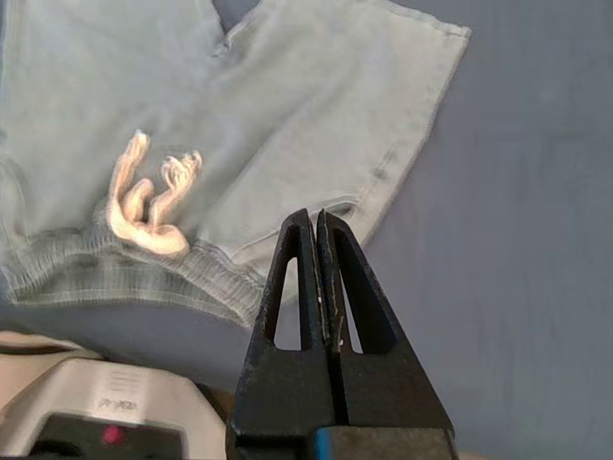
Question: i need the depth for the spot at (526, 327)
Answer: ~39.5 cm

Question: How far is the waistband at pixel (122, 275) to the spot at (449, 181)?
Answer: ~36.5 cm

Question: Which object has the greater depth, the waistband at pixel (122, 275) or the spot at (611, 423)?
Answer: the waistband at pixel (122, 275)

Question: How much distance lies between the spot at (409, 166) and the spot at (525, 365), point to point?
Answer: ~22.1 cm

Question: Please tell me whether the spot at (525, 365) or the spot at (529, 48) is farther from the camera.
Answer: the spot at (529, 48)

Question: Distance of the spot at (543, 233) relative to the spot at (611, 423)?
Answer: ~17.4 cm

